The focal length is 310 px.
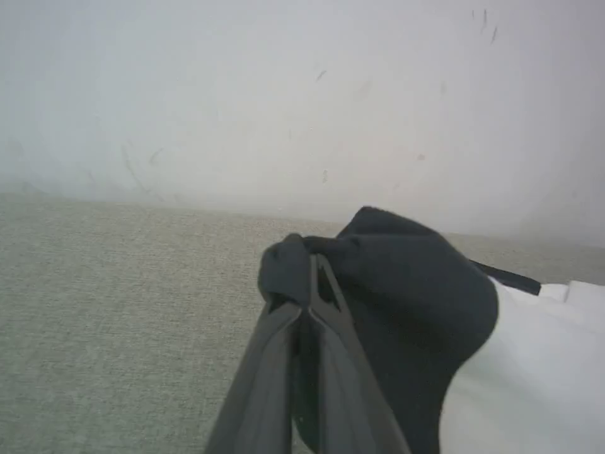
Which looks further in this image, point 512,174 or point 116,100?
point 512,174

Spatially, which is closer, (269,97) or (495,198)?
(269,97)

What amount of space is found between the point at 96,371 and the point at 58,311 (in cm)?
6.0

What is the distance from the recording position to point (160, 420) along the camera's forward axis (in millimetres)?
169

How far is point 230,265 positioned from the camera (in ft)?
0.906

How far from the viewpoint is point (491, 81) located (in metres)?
0.348

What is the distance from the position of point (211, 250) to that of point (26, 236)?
0.516ft

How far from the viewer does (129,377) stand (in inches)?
7.29

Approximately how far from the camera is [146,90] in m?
0.364

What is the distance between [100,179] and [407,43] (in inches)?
17.01

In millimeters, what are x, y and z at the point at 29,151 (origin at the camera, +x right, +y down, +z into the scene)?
(-362, -101, 415)

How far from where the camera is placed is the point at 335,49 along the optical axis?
13.07 inches

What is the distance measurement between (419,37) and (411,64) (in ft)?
0.091

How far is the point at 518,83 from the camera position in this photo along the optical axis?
34.8cm

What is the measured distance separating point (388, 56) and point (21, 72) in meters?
0.416

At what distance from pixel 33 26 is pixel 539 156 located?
62.8cm

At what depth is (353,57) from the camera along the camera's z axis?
0.337 m

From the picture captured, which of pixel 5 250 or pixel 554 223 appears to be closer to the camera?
pixel 5 250

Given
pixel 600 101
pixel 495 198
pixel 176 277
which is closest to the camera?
pixel 176 277

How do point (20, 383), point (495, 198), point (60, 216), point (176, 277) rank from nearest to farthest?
point (20, 383)
point (176, 277)
point (60, 216)
point (495, 198)

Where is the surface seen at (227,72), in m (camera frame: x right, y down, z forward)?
(-0.084, -0.174, 0.350)

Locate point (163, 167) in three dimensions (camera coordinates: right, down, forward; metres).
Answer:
(-0.188, -0.080, 0.430)

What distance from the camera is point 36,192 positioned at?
0.456 meters
